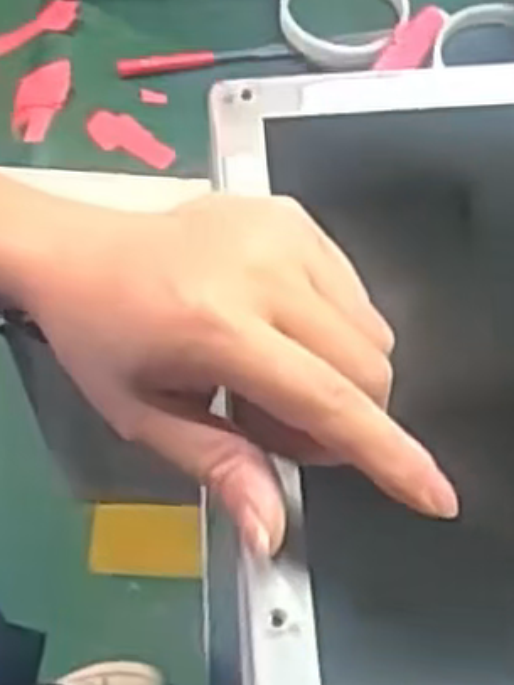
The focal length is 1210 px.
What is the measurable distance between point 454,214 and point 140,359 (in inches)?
7.50

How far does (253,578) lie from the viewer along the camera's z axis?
313 mm

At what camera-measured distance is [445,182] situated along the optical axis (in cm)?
43.2

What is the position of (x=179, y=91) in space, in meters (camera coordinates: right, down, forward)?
(-0.050, -0.161, 0.772)

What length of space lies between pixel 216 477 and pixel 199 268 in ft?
0.176

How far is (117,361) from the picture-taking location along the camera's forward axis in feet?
1.030

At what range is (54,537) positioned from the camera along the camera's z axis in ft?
4.971

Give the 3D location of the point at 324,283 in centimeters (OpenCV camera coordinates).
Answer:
(1.8, -1.6, 32.1)

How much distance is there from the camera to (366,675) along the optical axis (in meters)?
0.613

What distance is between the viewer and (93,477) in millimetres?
1013

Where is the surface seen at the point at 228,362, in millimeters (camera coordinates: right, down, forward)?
(-7, 5, 299)

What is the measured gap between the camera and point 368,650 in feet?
2.030

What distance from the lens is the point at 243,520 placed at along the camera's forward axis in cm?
30.2

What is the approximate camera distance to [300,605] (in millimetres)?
313
